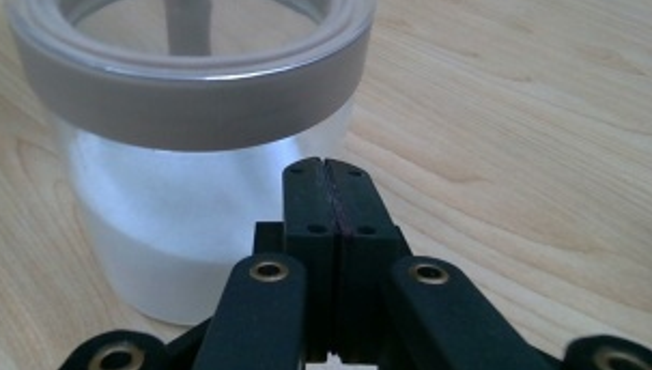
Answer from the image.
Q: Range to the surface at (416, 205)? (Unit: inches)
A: About 7.5 in.
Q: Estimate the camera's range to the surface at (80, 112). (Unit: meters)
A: About 0.083 m.
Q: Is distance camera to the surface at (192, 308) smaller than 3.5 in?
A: Nope.
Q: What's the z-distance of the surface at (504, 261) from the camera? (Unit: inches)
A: About 7.0 in.
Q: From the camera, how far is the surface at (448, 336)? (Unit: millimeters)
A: About 60 mm.
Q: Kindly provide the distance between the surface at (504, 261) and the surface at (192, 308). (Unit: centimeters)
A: About 11.6 cm.
